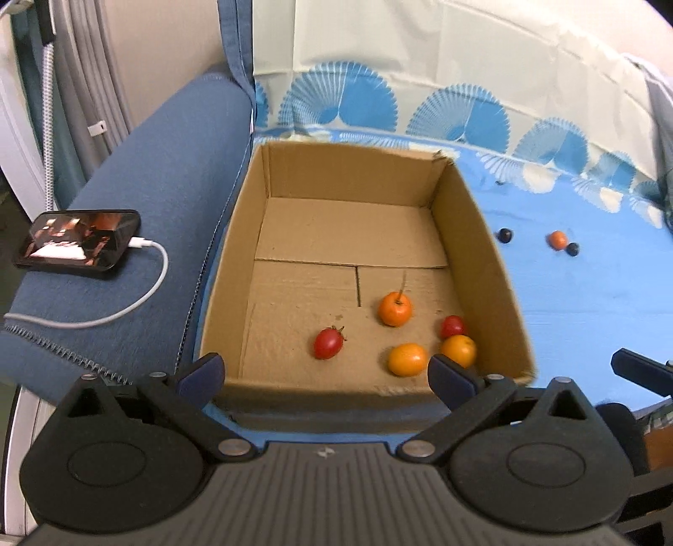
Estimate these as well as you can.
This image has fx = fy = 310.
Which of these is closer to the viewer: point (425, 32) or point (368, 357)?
Point (368, 357).
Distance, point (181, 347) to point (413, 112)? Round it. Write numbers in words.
Twenty-five inches.
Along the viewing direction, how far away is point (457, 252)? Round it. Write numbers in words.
Fifteen inches.
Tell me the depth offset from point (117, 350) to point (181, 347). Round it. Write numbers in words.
Four inches.
